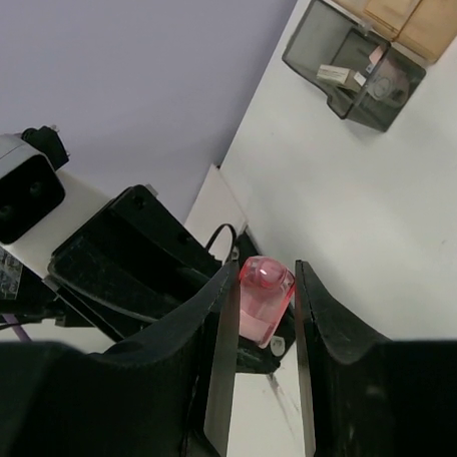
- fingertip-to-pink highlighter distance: 0.008 m
